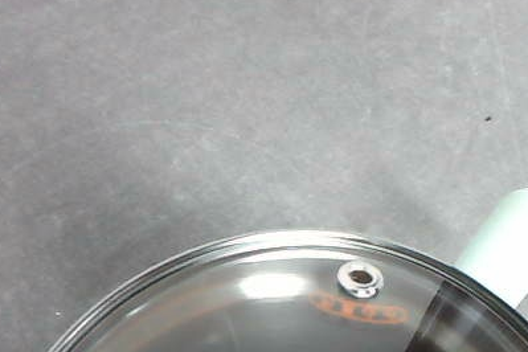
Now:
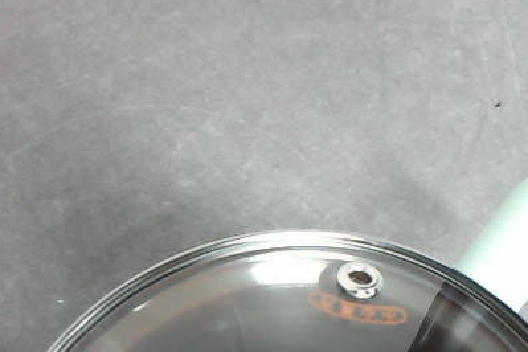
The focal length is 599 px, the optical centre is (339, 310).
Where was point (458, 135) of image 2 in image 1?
[449, 148]
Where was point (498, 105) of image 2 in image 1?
[488, 118]
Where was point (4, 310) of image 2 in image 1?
[3, 322]
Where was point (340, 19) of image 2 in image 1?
[333, 36]
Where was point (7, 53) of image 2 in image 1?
[7, 72]
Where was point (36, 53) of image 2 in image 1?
[36, 72]
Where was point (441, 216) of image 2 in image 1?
[432, 228]
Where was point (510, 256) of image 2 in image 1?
[494, 266]
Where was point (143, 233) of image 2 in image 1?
[140, 246]
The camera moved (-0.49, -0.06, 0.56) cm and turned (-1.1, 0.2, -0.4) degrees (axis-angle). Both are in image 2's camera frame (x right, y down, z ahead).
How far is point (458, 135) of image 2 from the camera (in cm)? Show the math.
Match in image 1: (449, 148)
Lens distortion: small
Without the rotation = (449, 148) rotated by (1.1, -0.2, 0.4) degrees = (449, 136)
Parallax in x = 449 - 458 = -9 px, too small to triangulate
Depth ≈ 39.7 cm
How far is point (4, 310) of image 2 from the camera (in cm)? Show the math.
Match in image 1: (3, 322)
Lens distortion: small
Without the rotation = (3, 322) rotated by (1.1, -0.2, 0.4) degrees = (0, 308)
Parallax in x = 0 - 4 = -4 px, too small to triangulate
Depth ≈ 30.5 cm
